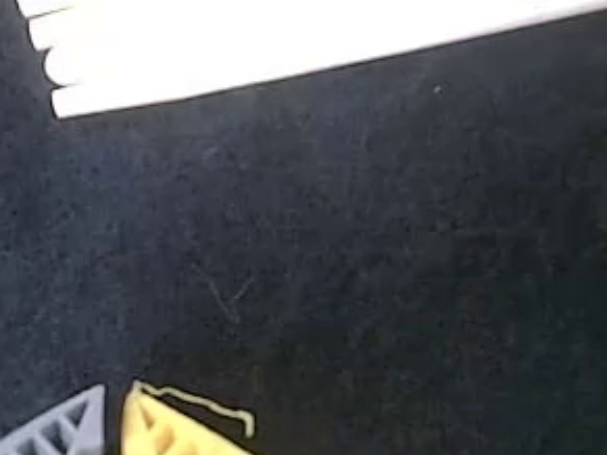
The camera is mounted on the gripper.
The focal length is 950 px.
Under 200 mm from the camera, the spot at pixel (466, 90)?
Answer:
yes
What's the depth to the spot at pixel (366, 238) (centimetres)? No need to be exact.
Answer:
Somewhere near 13 cm.
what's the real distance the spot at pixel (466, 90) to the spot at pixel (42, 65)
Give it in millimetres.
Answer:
approx 60 mm
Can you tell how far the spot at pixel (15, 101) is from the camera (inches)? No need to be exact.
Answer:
Looks like 5 in.
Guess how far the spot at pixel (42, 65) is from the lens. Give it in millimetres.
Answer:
135 mm from the camera.
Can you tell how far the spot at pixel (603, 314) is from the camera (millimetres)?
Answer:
Roughly 133 mm from the viewpoint.
